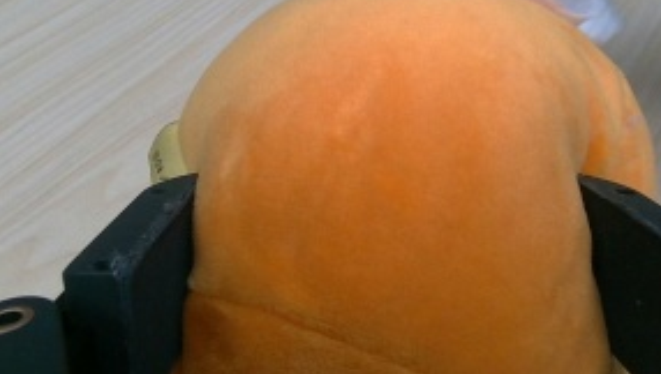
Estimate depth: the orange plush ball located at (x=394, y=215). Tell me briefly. 0.074 m from the camera.
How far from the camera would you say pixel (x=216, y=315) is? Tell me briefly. Roughly 0.079 m from the viewpoint.
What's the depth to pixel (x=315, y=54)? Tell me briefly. Maybe 0.082 m.
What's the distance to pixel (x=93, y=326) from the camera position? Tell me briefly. Looks like 0.063 m.
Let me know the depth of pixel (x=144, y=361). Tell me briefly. Its depth is about 0.067 m.
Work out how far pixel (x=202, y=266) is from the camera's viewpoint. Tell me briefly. Maybe 0.082 m.
